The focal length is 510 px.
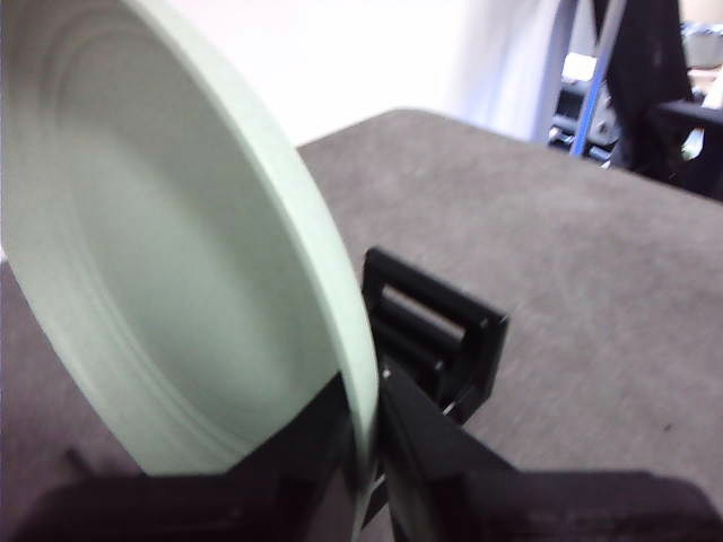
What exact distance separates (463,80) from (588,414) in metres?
0.783

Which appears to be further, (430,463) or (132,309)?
(132,309)

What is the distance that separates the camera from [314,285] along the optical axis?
0.290ft

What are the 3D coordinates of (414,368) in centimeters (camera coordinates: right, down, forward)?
(2.7, 6.0, 31.6)

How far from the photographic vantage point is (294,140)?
724 mm

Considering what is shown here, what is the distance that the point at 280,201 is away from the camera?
0.272ft

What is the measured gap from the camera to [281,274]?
0.135 metres

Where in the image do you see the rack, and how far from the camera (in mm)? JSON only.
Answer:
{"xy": [435, 326], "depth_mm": 382}

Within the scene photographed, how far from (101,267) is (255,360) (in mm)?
74

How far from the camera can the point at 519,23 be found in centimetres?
105.8

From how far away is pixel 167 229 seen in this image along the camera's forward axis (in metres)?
0.159

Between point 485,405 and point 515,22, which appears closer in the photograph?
point 485,405

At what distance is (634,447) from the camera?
0.348m

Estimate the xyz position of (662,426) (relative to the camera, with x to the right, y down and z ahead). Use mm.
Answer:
(205, 108, 361)

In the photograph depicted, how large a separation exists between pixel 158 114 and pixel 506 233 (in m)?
0.469

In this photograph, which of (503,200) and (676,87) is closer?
(503,200)

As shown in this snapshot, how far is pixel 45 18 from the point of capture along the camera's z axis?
0.137 meters

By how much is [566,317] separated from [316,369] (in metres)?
0.362
